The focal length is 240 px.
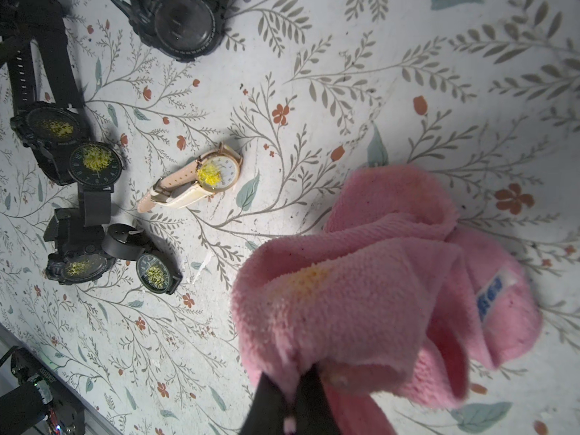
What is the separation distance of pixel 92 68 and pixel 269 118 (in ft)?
0.699

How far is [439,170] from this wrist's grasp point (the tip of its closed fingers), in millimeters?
115

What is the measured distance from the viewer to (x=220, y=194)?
0.658 ft

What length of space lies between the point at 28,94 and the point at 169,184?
22.2 centimetres

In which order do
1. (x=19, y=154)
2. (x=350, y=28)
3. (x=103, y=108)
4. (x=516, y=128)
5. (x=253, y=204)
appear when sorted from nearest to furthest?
(x=516, y=128) → (x=350, y=28) → (x=253, y=204) → (x=103, y=108) → (x=19, y=154)

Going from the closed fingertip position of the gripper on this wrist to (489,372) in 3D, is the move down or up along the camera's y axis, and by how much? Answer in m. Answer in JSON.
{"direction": "down", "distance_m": 0.033}

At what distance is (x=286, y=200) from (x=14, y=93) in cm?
32.4

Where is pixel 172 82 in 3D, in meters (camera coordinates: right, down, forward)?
(-0.099, -0.106, 0.205)

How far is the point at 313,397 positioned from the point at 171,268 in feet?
0.666

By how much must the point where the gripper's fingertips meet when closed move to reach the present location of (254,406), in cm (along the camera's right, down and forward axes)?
(-1.1, -0.3, -3.2)

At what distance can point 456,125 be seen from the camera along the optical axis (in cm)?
12.7

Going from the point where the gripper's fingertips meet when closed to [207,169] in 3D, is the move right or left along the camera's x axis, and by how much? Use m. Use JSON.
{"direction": "left", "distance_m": 0.059}

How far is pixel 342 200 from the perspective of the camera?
0.147 metres

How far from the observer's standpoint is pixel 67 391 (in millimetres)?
389

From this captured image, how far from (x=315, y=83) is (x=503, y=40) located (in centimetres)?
9.5

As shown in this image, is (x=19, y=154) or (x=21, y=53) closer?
(x=21, y=53)

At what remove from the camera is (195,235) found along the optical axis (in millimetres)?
221

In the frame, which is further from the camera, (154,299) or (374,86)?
(154,299)

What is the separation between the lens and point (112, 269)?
287 mm

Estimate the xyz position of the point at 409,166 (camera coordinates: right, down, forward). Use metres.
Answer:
(0.068, -0.027, 0.139)

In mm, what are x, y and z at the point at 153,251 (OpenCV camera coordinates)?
(-130, 30, 234)

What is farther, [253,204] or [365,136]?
[253,204]

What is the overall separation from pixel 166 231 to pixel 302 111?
16.7 cm

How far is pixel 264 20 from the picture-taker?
0.162 metres

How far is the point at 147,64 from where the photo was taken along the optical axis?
21.4 cm

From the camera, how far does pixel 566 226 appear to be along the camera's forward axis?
115mm

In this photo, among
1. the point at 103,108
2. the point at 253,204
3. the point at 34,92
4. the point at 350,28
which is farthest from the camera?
the point at 34,92
